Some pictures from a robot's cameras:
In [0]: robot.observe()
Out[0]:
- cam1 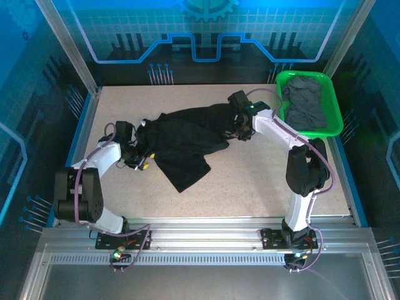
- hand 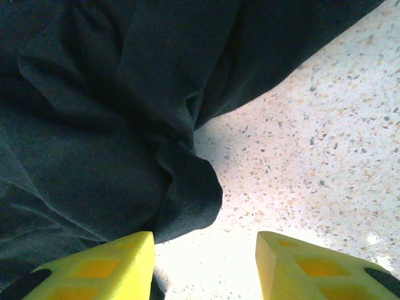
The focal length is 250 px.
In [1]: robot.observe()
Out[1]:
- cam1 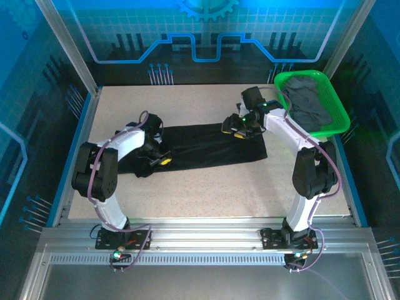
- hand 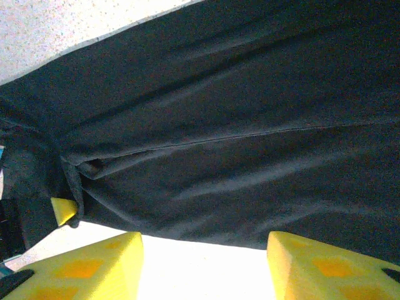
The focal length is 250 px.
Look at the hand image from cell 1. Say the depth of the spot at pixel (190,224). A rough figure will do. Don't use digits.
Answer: Twenty-six centimetres.
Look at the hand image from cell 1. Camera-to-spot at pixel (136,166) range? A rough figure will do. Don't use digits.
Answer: Twenty-eight centimetres.
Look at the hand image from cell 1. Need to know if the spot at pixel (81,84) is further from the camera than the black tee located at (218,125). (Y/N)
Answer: Y.
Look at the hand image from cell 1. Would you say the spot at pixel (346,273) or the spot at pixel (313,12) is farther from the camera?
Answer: The spot at pixel (313,12).
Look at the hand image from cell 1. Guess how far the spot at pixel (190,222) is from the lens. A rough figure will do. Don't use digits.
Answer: Twenty-six centimetres.
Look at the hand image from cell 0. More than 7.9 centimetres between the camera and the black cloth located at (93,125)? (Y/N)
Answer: Y.
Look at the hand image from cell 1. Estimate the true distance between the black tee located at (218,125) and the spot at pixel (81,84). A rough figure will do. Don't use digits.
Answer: Nineteen centimetres.
